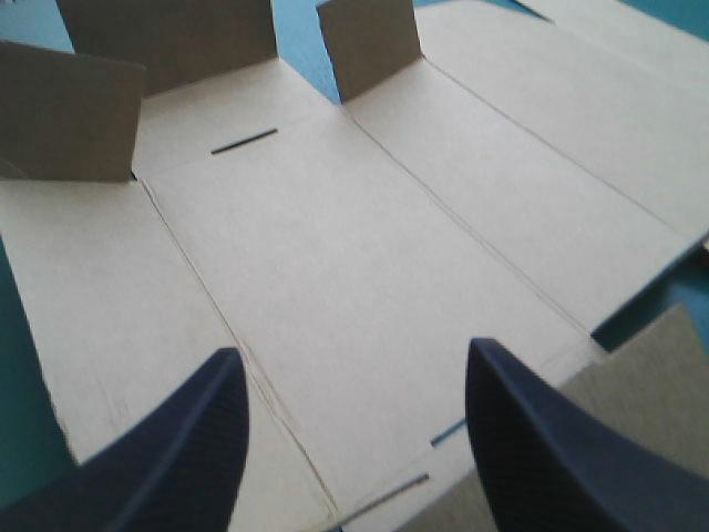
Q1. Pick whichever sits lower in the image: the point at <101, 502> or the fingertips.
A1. the point at <101, 502>

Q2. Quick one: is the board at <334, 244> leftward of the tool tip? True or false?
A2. true

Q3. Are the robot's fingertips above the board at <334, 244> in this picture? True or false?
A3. false

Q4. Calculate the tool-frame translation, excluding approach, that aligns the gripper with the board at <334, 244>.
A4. 0.4 inches to the left and 2.6 inches down

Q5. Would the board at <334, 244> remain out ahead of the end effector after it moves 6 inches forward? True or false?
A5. true

